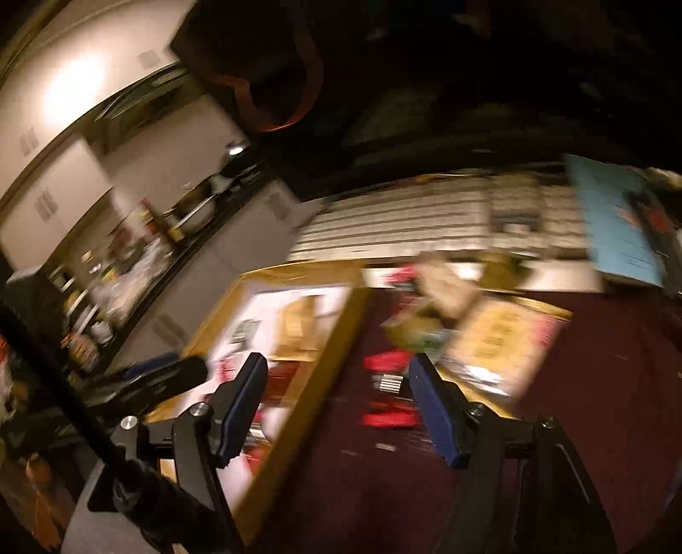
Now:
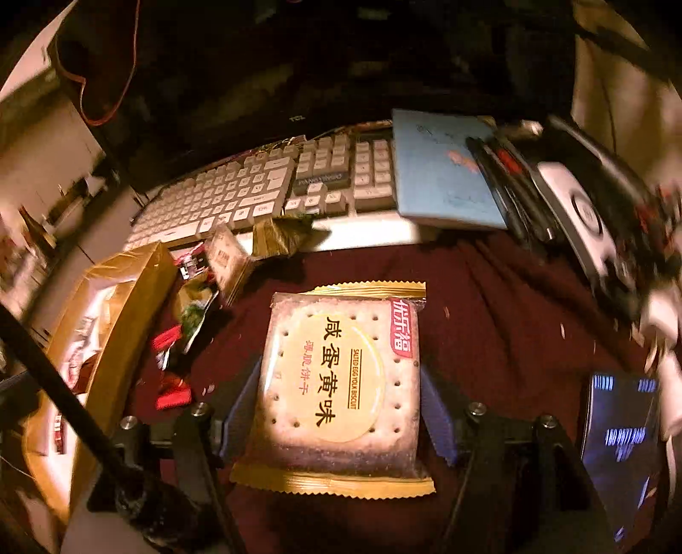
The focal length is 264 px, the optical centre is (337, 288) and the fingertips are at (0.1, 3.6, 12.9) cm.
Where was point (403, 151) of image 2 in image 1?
[589, 205]
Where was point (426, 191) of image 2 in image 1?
[609, 248]
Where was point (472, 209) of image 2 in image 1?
[640, 268]
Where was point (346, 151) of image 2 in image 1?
[532, 193]
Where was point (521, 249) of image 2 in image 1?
[668, 308]
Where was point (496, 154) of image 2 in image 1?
[647, 210]
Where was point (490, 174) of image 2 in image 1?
[649, 234]
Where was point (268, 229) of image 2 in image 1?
[501, 266]
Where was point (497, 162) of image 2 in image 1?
[649, 218]
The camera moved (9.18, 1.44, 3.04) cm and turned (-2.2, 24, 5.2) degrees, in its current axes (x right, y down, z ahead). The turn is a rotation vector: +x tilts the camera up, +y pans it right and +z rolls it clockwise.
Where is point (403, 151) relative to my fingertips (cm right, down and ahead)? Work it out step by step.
In image 1: (589, 205)
Lens distortion: too large to triangulate
Depth by eye ≈ 20.6 cm
Right of the camera ≈ 5.9 cm
Down from the camera ≈ -12.2 cm
Offset = (right, down, depth) - fingertips = (5.9, -12.2, 20.6) - (0.1, 3.6, 12.9) = (5.8, -15.8, 7.7) cm
Between the fingers? no
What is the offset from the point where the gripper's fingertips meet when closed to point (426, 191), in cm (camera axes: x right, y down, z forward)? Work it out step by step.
In image 1: (609, 248)
Lens distortion: too large to triangulate
Depth by eye ≈ 18.0 cm
Right of the camera ≈ 6.7 cm
Down from the camera ≈ -7.2 cm
Offset = (right, down, depth) - fingertips = (6.7, -7.2, 18.0) - (0.1, 3.6, 12.9) = (6.6, -10.8, 5.1) cm
Between the fingers? no
